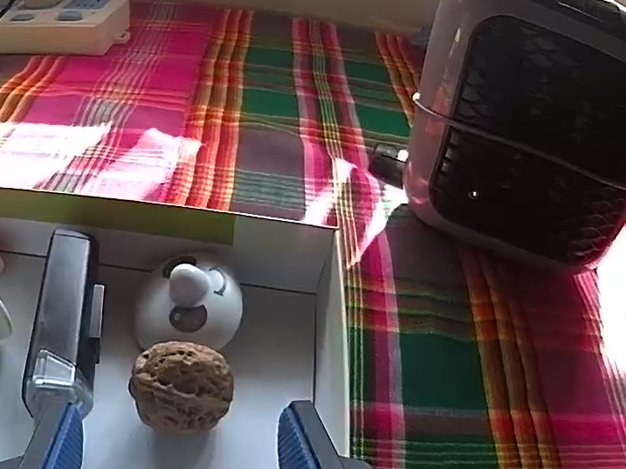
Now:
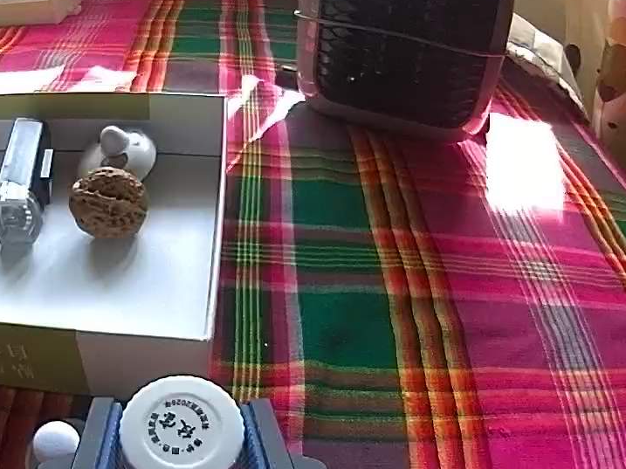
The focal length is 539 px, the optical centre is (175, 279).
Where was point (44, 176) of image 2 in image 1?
[95, 335]
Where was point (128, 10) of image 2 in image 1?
[186, 43]
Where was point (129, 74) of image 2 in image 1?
[193, 143]
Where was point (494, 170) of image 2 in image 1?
[606, 311]
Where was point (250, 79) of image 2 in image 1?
[341, 165]
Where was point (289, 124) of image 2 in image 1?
[391, 240]
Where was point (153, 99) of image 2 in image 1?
[239, 219]
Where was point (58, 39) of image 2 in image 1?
[103, 79]
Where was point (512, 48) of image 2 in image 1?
hidden
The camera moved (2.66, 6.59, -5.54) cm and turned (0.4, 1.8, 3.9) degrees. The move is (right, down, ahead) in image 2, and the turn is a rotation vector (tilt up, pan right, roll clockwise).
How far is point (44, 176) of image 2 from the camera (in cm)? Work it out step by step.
Same point in image 1: (95, 335)
Lens distortion: small
Corrected for the turn = (95, 335) rotated by (-0.4, -1.8, -3.9) degrees = (82, 345)
Shift in y = 345 - 176 = 169 px
Pixels from centre = 345 - 279 = 66 px
Depth = (focal length * move down - pixels from centre * move ahead) / shift = (539 * 6.59 - 66 * (-5.54)) / 169 = (3552.01 - (-365.64)) / 169 = 3917.65 / 169 = 23.2 cm
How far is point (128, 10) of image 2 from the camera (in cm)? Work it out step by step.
Same point in image 1: (186, 43)
Lens distortion: too large to triangulate
Depth by eye: about 45.1 cm
